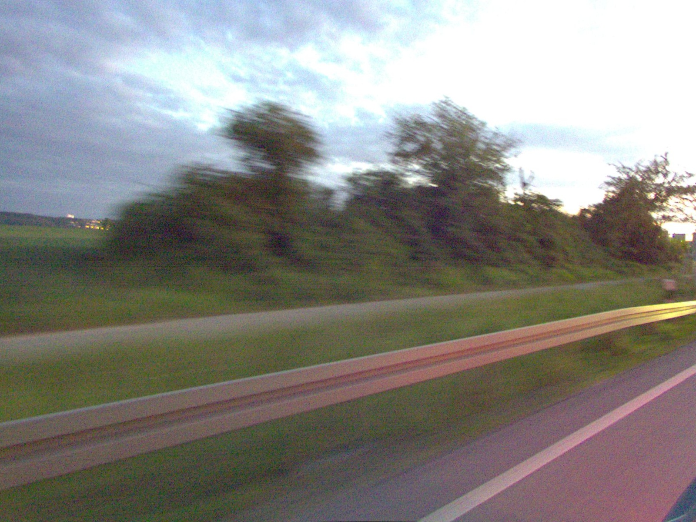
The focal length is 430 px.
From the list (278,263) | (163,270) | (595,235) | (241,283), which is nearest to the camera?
(241,283)

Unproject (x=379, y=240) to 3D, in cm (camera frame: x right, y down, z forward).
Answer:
(123, -76, 1684)

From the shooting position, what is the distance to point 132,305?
31.7 feet

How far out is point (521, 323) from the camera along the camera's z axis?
8338 mm

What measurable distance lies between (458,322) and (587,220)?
34828 mm

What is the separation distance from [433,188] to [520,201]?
13013 millimetres

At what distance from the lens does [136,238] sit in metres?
15.3

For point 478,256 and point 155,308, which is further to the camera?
point 478,256

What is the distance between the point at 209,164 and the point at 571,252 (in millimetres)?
22737

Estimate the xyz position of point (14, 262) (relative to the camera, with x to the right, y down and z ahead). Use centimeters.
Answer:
(-1063, 3, 1435)

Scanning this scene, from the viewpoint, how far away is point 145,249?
572 inches

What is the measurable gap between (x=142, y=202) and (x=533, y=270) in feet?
56.7

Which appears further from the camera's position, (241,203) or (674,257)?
(674,257)

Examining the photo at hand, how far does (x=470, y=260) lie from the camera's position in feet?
63.6

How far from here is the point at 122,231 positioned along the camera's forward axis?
593 inches

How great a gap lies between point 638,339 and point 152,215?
586 inches

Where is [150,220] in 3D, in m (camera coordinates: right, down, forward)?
(-6.81, -1.36, 15.27)

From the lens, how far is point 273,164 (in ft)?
51.2

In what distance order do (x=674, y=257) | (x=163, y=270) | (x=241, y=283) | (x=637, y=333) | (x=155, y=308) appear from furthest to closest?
(x=674, y=257) → (x=163, y=270) → (x=241, y=283) → (x=155, y=308) → (x=637, y=333)

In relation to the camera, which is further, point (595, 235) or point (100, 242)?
point (595, 235)

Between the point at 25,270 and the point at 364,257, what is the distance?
10109 mm

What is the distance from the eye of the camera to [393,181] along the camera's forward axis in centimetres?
2092

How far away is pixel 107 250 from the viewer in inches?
597
